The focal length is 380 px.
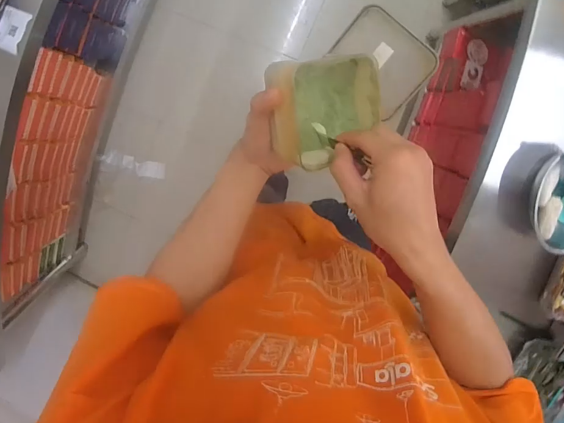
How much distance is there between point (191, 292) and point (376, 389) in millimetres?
221

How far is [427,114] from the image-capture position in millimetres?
1113

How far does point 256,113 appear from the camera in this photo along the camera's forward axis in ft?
1.12

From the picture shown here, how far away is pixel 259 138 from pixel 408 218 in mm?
167

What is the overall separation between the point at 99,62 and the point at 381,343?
1.13 m

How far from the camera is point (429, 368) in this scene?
298mm

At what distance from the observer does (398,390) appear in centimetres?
25.3

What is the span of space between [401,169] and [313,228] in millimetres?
285

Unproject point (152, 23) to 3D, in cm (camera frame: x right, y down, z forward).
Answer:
(-49.5, -67.1, 119.5)

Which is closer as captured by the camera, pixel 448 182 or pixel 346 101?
pixel 346 101

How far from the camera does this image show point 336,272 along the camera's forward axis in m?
0.41

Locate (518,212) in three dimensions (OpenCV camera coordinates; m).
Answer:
(0.482, 0.018, 0.659)

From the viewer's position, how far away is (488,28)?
101.5 cm

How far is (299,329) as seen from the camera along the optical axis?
1.040ft

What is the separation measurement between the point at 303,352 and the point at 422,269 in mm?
117

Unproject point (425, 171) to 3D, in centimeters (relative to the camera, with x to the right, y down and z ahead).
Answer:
(11.2, -3.0, 27.6)

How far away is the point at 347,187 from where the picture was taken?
1.001 feet

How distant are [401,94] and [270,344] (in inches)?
11.01

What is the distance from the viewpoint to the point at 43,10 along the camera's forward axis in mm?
494
